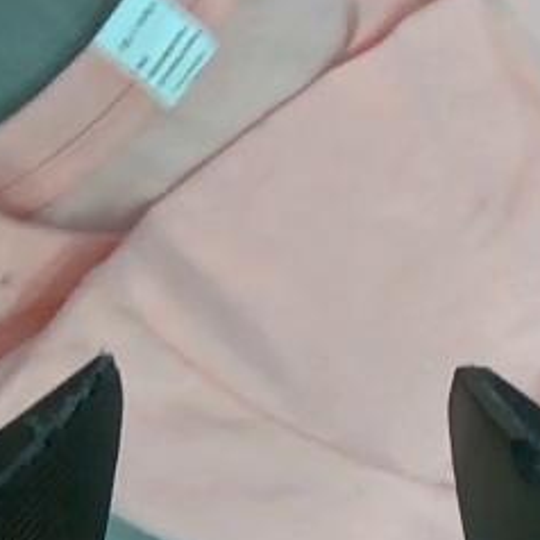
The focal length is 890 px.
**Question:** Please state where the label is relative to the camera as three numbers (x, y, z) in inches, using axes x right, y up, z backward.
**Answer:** -2.0, 2.8, -10.6

